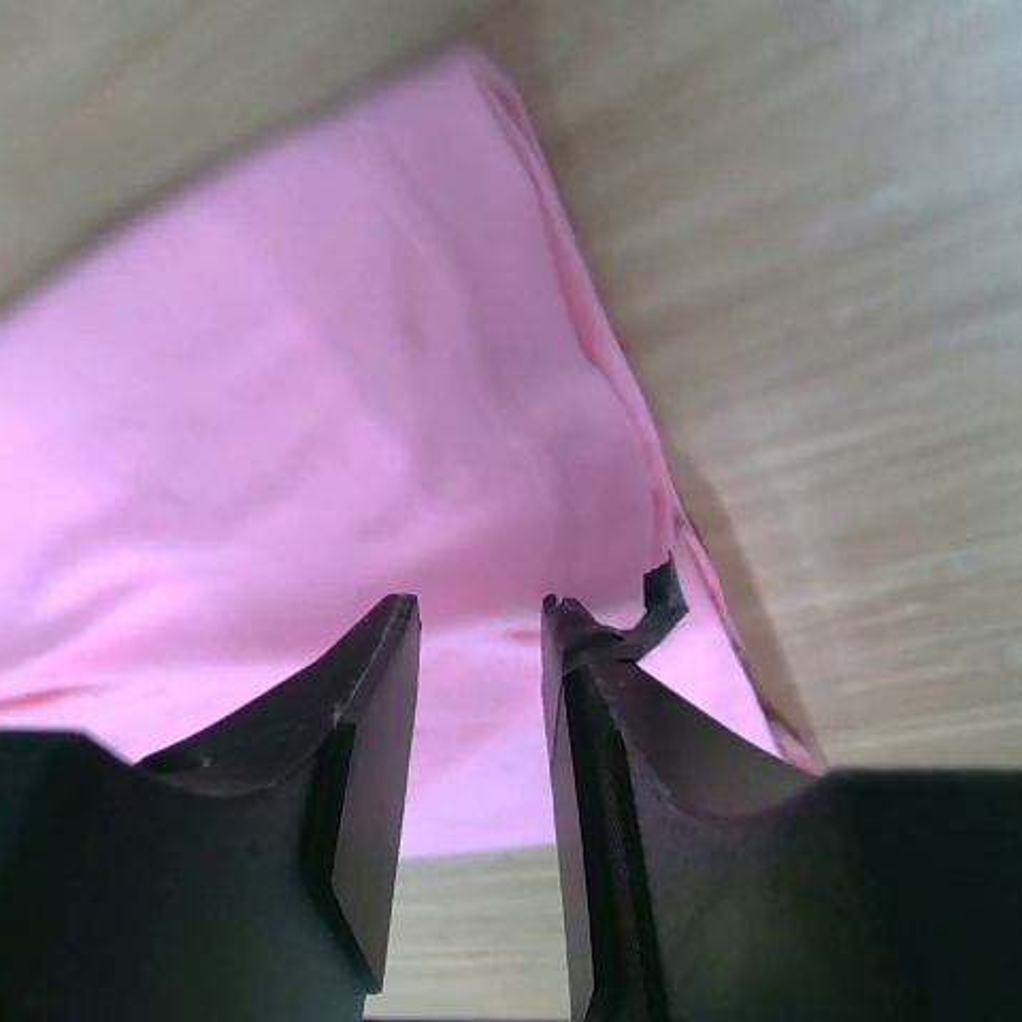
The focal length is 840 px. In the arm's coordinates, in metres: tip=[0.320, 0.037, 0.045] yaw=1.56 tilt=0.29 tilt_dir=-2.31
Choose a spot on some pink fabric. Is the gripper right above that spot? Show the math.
Pink fabric: at (335, 384)
Going straight down, the gripper lands at: (516, 493)
Offset right in the picture ≈ -0.037 m
Offset up in the picture ≈ 0.022 m
Picture right, in the arm's axes = (cos(yaw), sin(yaw)) = (cos(1.56), sin(1.56)) = (0.011, 1.000)
Picture up, in the arm's axes = (-sin(yaw), cos(yaw)) = (-1.000, 0.011)
Move = offset right × picture right + offset up × picture up = -0.037 × (0.011, 1.000) + 0.022 × (-1.000, 0.011) = (-0.022, -0.037) m
Target = tip + move = (0.320, 0.037) + (-0.022, -0.037) = (0.298, 0.000) m
Distance to move = √((-0.022)² + (-0.037)²) = 0.043 m
Lined up (within 0.02 m)? 0.043 ≥ 0.02, so no
